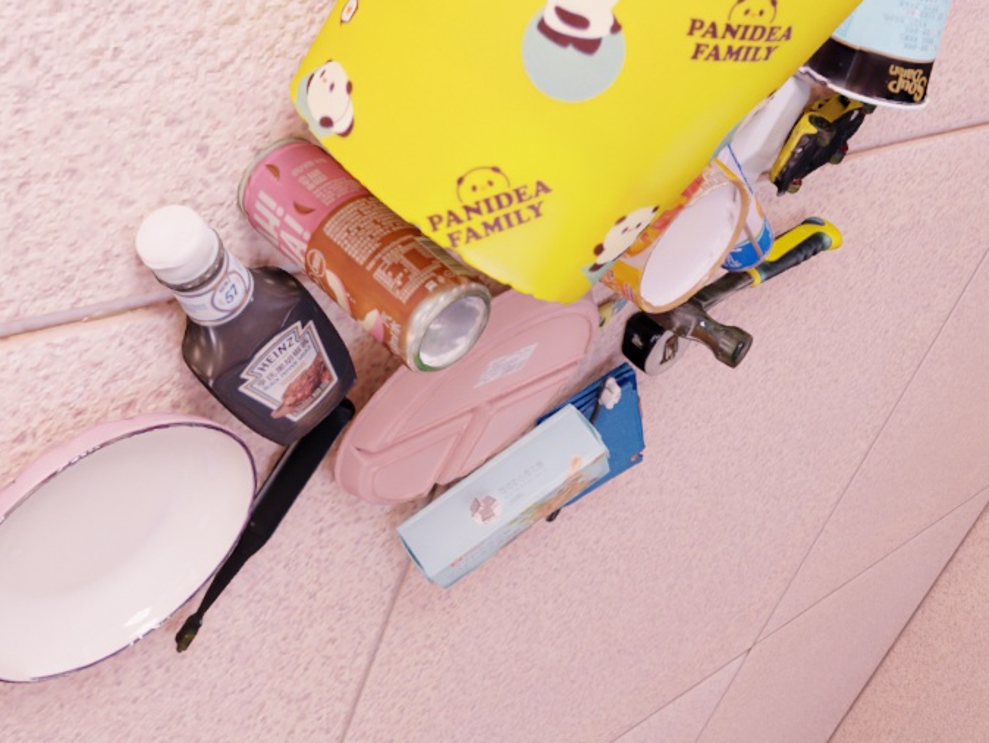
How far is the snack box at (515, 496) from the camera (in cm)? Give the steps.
Opposite edges: (414, 564), (597, 433)
Physical size: about 18.0 cm
Size in pixels = sqrt((597 - 414)^2 + (564 - 433)^2) = 225 px
Focal length: about 1350 px
Depth = focal length * physical size / size in pixels = 1350 * 18.0 / 225 = 108.0 cm
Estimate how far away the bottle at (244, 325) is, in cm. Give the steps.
Opposite edges: (141, 223), (331, 414)
Physical size: about 15.0 cm
Size in pixels = sqrt((331 - 141)^2 + (414 - 223)^2) = 269 px
Depth = focal length * physical size / size in pixels = 1350 * 15.0 / 269 = 75.3 cm
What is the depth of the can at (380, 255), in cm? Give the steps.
Opposite edges: (255, 162), (475, 345)
Physical size: about 14.8 cm
Size in pixels = sqrt((475 - 255)^2 + (345 - 162)^2) = 286 px
Depth = focal length * physical size / size in pixels = 1350 * 14.8 / 286 = 69.9 cm
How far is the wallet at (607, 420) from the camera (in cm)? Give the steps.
Opposite edges: (628, 364), (565, 506)
Physical size: about 13.7 cm
Size in pixels = sqrt((628 - 565)^2 + (506 - 364)^2) = 155 px
Depth = focal length * physical size / size in pixels = 1350 * 13.7 / 155 = 119.3 cm
